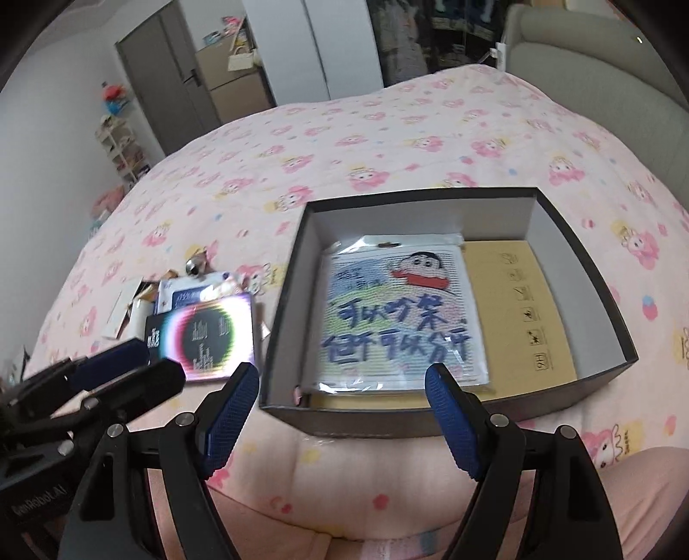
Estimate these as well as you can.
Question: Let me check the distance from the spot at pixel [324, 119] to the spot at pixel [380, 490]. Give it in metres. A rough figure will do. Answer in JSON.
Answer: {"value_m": 1.00}

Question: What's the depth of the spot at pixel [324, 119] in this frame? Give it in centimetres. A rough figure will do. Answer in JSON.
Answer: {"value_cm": 79}

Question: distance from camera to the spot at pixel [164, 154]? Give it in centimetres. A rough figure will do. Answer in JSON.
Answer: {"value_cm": 219}

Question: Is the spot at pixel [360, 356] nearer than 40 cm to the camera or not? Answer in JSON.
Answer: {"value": true}

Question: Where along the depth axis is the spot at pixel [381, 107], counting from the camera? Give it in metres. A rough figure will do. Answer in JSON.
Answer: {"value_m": 0.78}

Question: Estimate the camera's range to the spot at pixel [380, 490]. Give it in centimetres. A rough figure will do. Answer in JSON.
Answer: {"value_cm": 20}

